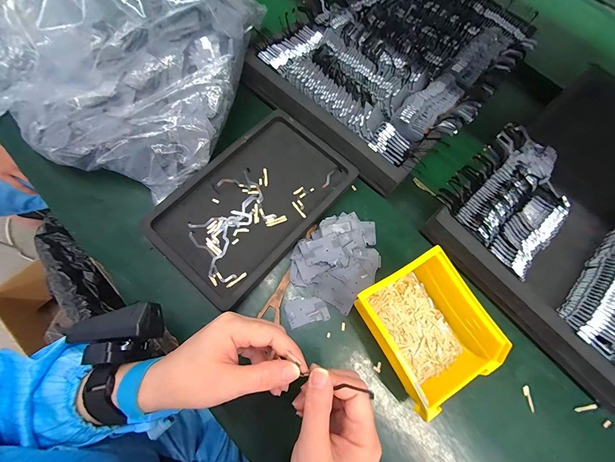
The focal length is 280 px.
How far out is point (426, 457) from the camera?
296 millimetres

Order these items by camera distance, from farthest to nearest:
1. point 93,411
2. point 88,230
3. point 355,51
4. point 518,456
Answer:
point 355,51 > point 88,230 > point 518,456 > point 93,411

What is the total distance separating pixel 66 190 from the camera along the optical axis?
0.40 meters

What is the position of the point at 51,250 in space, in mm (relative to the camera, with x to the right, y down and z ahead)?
(-448, 34, 489)

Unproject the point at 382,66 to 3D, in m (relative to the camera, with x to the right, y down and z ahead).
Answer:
(0.112, -0.246, 0.419)

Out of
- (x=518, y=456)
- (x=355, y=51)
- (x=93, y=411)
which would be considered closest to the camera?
(x=93, y=411)

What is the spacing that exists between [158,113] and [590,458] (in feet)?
2.05

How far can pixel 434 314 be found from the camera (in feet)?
1.10

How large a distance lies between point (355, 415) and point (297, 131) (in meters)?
0.34

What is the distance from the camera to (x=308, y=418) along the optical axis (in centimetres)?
19.9

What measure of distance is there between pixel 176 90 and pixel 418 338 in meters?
0.42

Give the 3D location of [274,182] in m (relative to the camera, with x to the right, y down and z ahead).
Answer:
(-0.044, -0.065, 0.375)

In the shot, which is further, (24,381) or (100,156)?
(100,156)

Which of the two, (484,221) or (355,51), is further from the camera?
(355,51)

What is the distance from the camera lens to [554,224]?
1.097 ft

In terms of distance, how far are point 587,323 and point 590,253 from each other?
118mm

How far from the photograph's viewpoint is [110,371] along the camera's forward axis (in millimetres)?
223

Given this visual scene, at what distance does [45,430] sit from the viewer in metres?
0.22

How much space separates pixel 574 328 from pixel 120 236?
0.54m

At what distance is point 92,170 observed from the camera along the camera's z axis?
1.263ft

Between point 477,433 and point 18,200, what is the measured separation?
3.459 ft

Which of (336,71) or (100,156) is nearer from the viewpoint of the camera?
(100,156)

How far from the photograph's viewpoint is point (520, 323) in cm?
33.5
